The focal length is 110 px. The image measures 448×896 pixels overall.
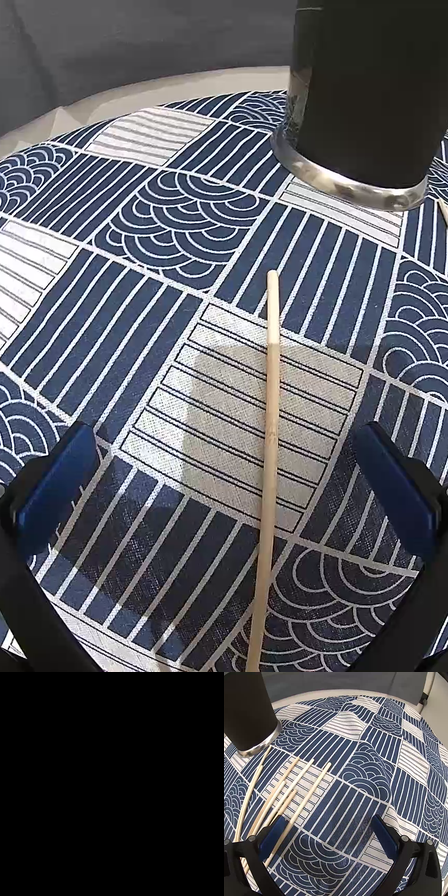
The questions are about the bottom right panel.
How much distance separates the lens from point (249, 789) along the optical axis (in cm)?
11.6

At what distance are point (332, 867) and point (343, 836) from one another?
0.039 meters

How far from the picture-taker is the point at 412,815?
0.117 metres

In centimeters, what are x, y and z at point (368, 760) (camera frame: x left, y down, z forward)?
(-4.7, -3.3, 14.5)

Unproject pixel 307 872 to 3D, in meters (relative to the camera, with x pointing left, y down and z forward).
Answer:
(0.029, 0.100, 0.085)

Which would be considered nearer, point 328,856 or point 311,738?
point 328,856

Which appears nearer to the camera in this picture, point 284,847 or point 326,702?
point 284,847

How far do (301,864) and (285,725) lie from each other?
0.777ft

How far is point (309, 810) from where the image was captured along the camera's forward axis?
0.378 feet

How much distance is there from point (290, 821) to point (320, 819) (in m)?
0.036

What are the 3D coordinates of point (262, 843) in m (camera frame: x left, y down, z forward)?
(0.054, 0.044, 0.055)

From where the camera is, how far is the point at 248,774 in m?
0.128

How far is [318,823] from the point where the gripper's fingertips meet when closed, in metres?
0.020

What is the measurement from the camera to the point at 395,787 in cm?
13.3

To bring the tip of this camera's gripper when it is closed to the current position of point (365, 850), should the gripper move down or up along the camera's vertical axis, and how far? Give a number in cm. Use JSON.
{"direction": "down", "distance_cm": 3.5}

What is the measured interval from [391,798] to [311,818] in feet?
0.324

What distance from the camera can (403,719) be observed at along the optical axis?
0.224 meters

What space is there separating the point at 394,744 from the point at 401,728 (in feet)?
0.274

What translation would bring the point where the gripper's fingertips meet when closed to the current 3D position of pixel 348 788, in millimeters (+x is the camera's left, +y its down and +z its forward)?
(-26, -34, 0)

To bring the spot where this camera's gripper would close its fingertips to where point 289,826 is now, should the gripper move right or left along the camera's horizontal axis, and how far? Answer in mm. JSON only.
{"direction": "left", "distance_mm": 42}

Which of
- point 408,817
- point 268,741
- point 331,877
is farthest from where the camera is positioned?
point 268,741

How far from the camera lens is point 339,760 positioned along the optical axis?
0.473 feet

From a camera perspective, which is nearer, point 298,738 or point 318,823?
point 318,823

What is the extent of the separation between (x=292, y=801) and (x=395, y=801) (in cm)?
13.3

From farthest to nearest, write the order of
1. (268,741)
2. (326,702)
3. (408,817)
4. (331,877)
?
(326,702), (268,741), (408,817), (331,877)

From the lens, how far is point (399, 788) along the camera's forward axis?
0.133 metres

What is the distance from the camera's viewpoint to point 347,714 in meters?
0.191
